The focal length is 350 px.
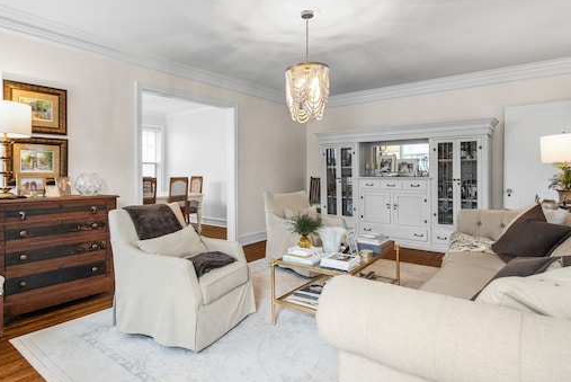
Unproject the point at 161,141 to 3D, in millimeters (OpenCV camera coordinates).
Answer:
(-2906, -1167, 8012)

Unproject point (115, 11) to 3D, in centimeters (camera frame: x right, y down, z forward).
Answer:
(-143, -151, 281)

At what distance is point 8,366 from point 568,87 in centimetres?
613

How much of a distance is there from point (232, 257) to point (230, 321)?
47 centimetres

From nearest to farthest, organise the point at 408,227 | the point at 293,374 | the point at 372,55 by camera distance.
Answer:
the point at 293,374 → the point at 372,55 → the point at 408,227

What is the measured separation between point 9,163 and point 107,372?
192cm

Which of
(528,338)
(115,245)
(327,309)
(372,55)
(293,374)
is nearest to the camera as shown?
(528,338)

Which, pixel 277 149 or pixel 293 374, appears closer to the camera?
pixel 293 374

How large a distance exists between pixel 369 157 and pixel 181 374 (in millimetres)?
4604

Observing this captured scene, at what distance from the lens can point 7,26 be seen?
2.80 m

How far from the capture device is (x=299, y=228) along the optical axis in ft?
9.37

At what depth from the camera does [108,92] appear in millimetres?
3594

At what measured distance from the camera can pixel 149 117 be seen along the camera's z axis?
780cm

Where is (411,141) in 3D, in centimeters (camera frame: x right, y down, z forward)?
(192, -77, 548)

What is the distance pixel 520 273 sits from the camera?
1533mm

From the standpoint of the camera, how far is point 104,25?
121 inches

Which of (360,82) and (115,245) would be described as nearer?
(115,245)

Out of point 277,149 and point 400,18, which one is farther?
point 277,149

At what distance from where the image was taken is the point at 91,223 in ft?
9.89

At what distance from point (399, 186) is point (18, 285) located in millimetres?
4628

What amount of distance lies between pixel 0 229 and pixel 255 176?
136 inches

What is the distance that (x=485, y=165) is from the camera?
4686mm

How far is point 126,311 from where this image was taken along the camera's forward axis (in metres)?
2.42
